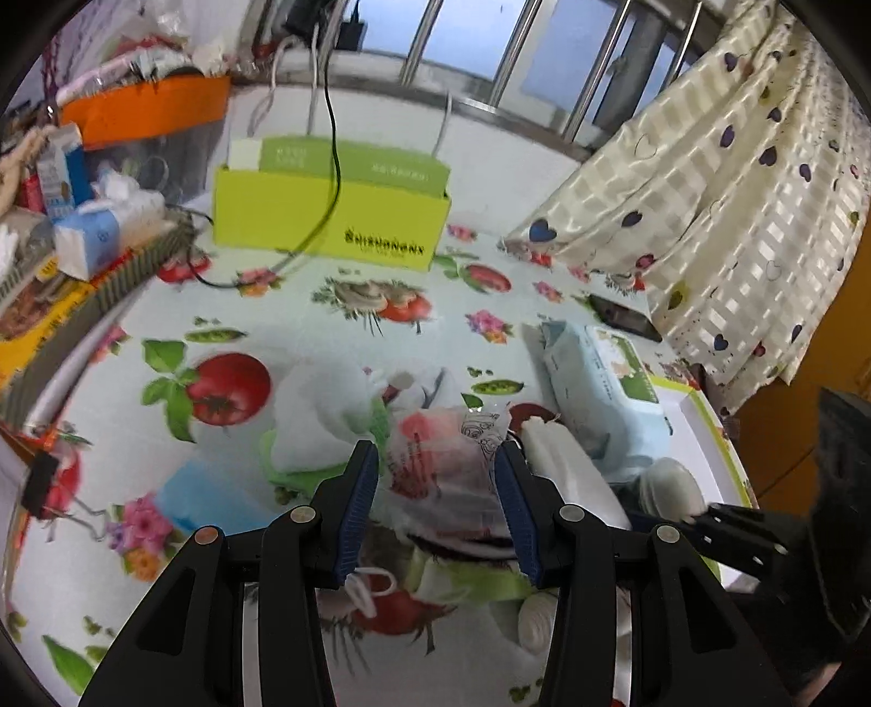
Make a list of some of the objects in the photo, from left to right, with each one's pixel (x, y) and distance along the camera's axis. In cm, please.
- white plastic bag: [323, 408], 16.7 cm
- green cardboard box: [393, 206], 33.2 cm
- black smartphone: [615, 315], 48.8 cm

